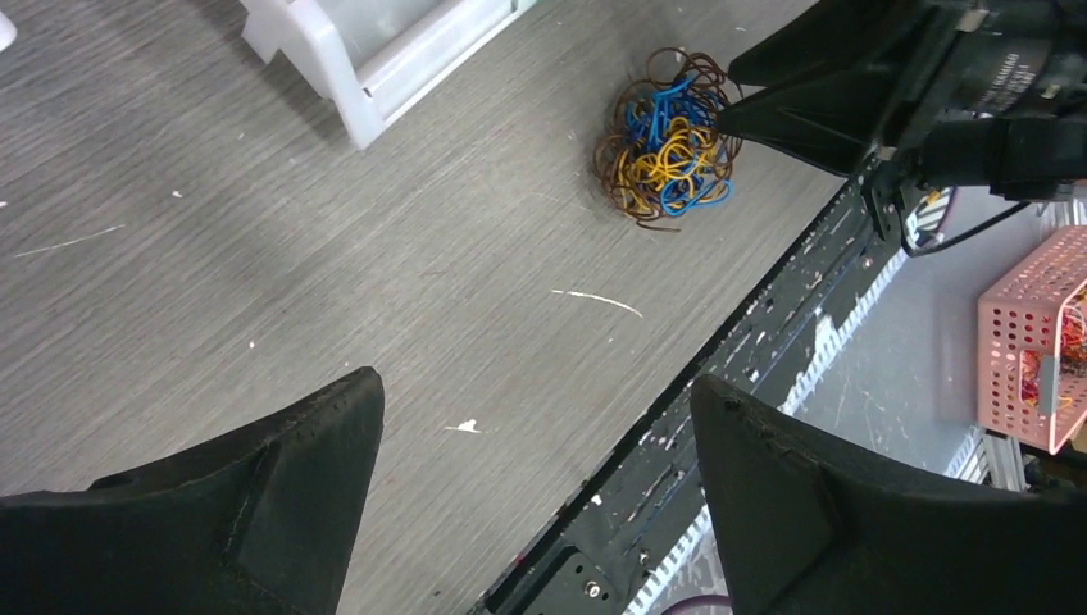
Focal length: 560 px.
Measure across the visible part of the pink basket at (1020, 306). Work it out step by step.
True size: about 25.2 cm
Edge pixels: (1032, 253), (1032, 445)
Apparent size = 445 - 253 = 192 px
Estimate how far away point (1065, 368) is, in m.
0.78
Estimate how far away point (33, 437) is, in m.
0.22
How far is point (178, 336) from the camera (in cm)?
24.4
